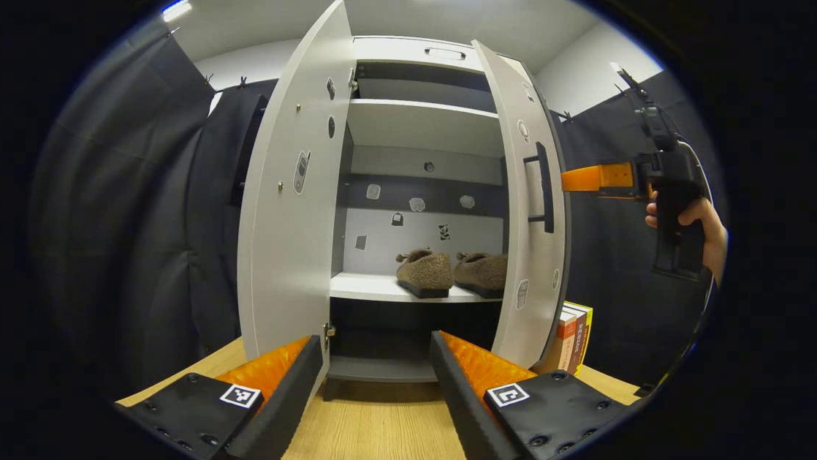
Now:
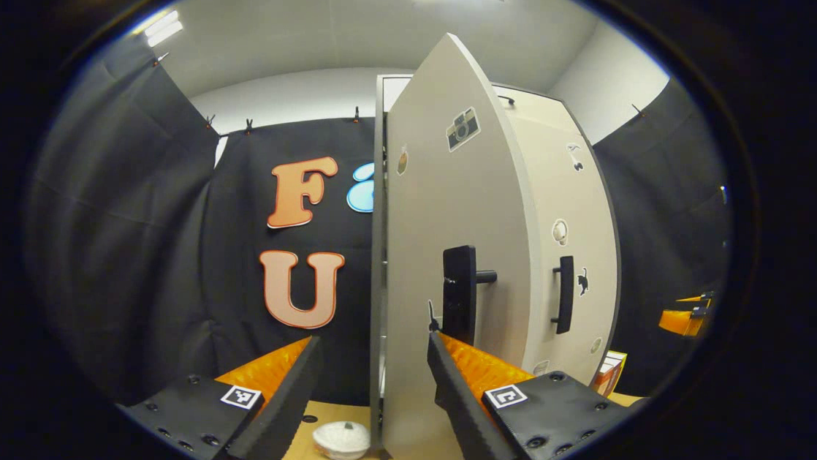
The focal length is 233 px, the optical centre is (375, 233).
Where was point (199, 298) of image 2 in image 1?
[181, 229]
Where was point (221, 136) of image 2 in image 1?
[217, 91]
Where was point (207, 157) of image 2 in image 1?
[203, 108]
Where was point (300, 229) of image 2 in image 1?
hidden
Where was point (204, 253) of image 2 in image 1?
[191, 188]
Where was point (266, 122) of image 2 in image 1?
[258, 79]
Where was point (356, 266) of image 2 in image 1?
hidden
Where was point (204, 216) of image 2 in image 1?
[195, 156]
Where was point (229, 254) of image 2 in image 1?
[213, 191]
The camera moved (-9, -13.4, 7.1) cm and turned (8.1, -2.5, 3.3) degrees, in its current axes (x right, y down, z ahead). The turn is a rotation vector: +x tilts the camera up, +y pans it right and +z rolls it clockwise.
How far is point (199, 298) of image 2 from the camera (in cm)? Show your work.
In image 1: (181, 229)
Lens distortion: too large to triangulate
Estimated depth ≈ 60.3 cm
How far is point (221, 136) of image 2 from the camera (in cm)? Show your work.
In image 1: (217, 91)
Lens distortion: too large to triangulate
Estimated depth ≈ 87.3 cm
